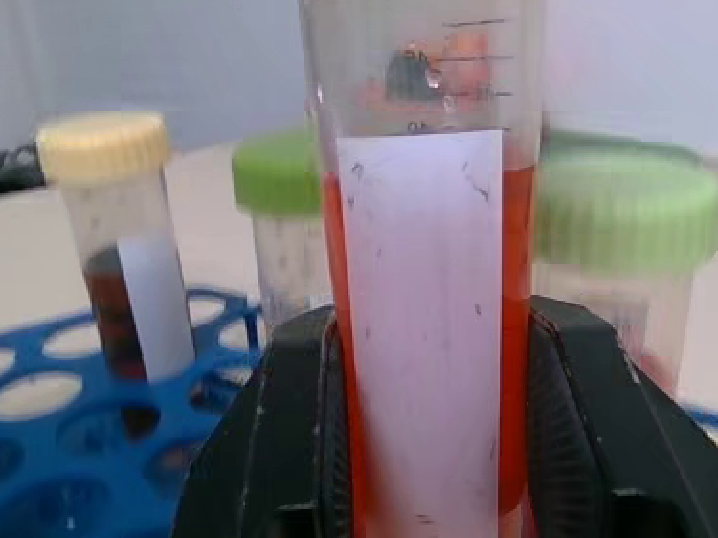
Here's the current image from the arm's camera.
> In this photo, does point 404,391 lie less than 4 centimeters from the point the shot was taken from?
no
